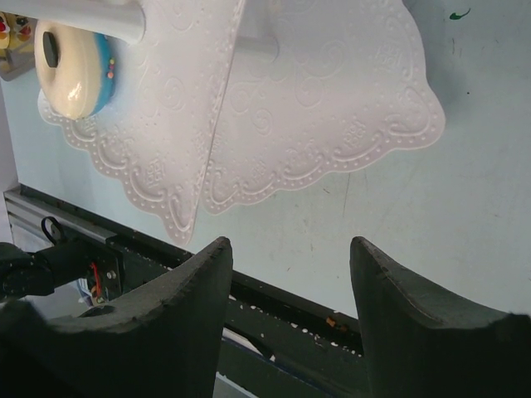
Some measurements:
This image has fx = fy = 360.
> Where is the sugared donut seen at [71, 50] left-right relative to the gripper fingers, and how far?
left by 12.6 centimetres
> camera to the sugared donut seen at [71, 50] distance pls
20.5 centimetres
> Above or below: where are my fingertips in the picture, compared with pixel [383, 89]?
below
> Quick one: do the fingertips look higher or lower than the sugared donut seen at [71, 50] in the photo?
lower
